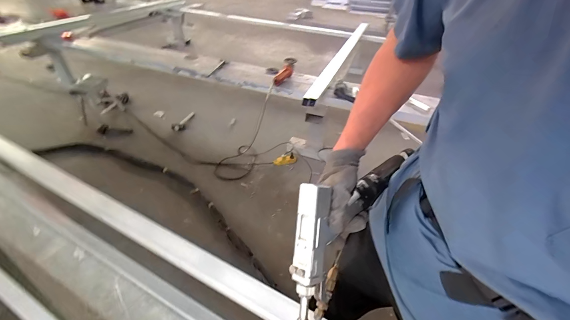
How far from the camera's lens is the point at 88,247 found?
1.875 ft

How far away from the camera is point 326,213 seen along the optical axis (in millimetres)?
373

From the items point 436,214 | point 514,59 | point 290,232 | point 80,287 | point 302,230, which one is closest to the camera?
point 514,59

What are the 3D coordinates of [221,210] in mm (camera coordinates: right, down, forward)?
(-359, 286, 1502)

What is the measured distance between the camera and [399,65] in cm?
42.3

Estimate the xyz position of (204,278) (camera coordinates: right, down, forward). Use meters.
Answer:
(-0.161, 0.238, 0.533)

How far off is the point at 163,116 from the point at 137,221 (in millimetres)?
2077

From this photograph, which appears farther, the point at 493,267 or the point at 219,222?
the point at 219,222

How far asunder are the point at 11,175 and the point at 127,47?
1.925 meters

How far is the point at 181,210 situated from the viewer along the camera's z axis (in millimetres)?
1436

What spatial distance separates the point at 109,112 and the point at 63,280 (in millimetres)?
2280

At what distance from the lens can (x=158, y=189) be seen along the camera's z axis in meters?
1.597

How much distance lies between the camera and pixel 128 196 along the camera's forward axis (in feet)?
4.761

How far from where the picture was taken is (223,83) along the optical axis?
183.5cm

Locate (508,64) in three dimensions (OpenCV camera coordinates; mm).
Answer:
(162, -70, 193)

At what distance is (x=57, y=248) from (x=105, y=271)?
0.484ft

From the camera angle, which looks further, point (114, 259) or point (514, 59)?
point (114, 259)

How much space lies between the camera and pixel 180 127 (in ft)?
6.934

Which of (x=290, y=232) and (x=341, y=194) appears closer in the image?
(x=341, y=194)

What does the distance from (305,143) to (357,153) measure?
1.520m

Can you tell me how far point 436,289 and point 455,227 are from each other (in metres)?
0.103

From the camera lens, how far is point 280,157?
1852 mm

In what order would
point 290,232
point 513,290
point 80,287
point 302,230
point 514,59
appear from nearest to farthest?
point 514,59 < point 513,290 < point 302,230 < point 80,287 < point 290,232
